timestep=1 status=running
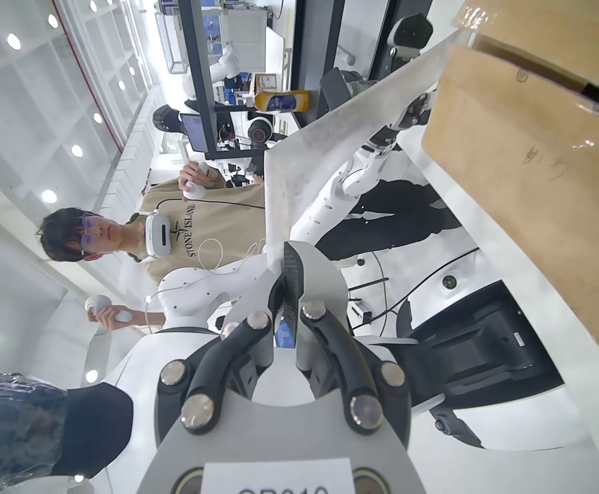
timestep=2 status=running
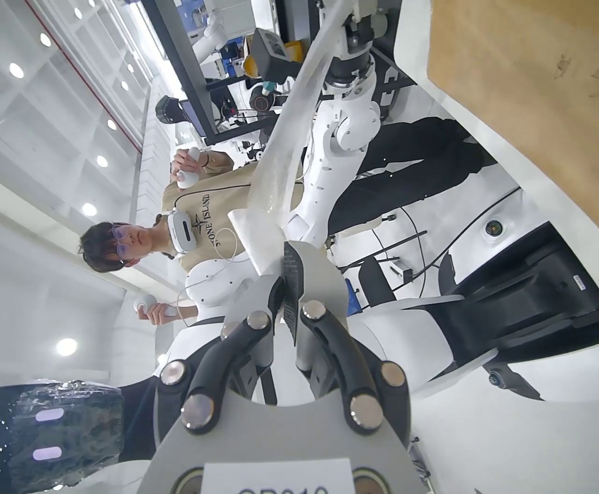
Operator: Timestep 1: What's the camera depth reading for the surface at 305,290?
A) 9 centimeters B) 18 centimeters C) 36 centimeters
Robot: A
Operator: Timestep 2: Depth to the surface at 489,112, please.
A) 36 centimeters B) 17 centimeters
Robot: B
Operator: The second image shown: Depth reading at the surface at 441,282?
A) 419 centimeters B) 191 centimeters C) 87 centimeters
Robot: C
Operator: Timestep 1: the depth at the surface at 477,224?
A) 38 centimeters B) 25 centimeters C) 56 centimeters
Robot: A
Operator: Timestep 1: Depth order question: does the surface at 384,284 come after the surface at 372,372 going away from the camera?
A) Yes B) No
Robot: A
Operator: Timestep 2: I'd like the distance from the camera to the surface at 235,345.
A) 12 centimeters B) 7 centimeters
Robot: B
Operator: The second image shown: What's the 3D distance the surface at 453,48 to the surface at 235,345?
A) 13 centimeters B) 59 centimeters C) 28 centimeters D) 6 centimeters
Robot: C
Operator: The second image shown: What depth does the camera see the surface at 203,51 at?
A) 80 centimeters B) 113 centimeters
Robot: B
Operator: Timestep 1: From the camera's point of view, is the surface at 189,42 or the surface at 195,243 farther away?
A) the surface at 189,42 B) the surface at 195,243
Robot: B
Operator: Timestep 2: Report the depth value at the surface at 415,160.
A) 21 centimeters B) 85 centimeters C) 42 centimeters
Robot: B
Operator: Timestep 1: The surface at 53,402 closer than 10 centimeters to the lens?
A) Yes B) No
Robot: B
